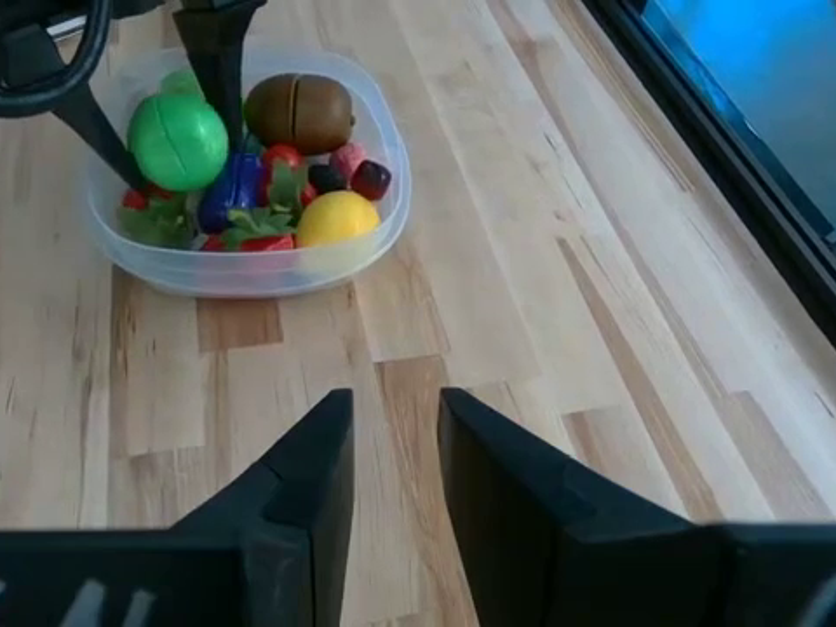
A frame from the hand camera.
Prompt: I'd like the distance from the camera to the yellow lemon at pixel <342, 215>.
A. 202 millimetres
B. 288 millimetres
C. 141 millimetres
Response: B

